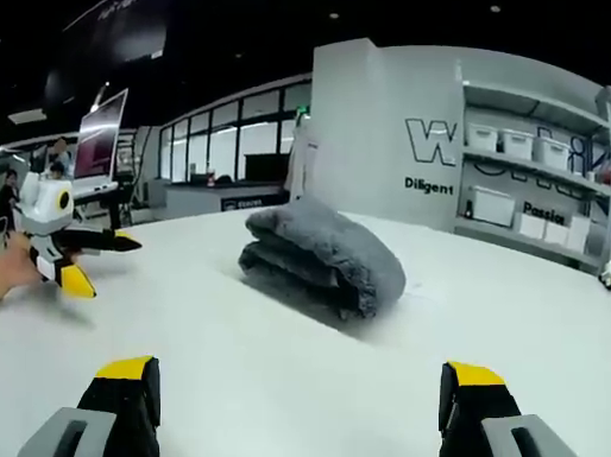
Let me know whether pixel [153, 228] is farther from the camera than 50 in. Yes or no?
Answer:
no
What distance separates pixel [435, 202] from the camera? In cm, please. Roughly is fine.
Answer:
approx. 228 cm
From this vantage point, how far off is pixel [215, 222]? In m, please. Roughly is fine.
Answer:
approx. 0.72 m
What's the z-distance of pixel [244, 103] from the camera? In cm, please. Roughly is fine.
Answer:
approx. 421 cm
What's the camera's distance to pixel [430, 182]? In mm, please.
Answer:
approx. 2283 mm
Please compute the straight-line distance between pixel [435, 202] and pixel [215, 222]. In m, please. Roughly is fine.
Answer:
approx. 2.23 m
